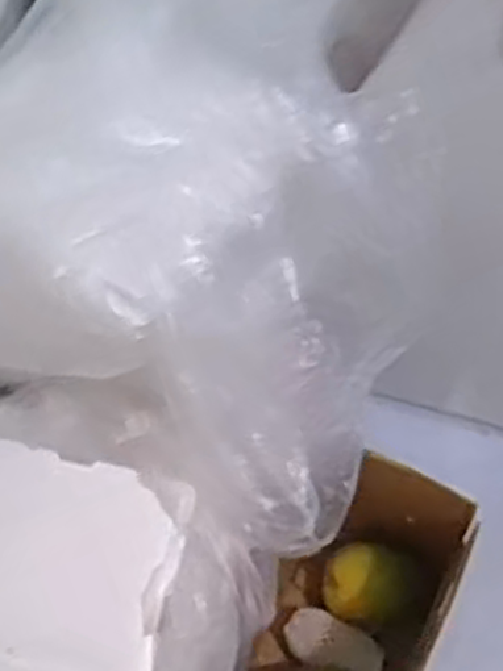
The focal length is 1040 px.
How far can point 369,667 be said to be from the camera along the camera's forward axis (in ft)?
4.037

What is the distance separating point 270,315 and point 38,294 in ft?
0.613

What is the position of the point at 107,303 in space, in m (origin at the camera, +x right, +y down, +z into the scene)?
(-0.104, -0.023, 0.770)

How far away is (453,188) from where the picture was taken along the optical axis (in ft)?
4.135

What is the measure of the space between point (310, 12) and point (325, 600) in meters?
0.729

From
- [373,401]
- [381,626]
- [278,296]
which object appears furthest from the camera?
[373,401]

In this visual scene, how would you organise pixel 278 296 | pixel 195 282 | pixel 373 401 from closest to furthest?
pixel 195 282 → pixel 278 296 → pixel 373 401

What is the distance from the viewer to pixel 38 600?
90.3 cm

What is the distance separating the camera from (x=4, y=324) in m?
0.810

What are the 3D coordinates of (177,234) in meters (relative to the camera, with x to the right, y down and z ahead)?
(-0.052, -0.071, 0.753)

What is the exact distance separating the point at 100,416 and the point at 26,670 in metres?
0.226

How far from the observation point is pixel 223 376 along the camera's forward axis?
0.798 m

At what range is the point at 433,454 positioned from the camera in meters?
1.393

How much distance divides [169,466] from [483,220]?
0.557 m

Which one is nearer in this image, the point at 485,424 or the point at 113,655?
the point at 113,655

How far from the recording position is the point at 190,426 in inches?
31.97

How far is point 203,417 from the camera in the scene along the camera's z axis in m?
0.803

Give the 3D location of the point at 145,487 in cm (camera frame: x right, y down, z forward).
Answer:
(-9.2, 13.4, 92.0)

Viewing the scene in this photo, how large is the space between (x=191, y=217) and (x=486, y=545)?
2.596 ft

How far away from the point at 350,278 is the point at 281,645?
58.9 cm

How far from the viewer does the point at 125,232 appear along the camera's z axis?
75.4cm

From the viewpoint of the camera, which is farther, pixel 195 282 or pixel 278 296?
pixel 278 296

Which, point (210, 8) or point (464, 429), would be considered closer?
point (210, 8)
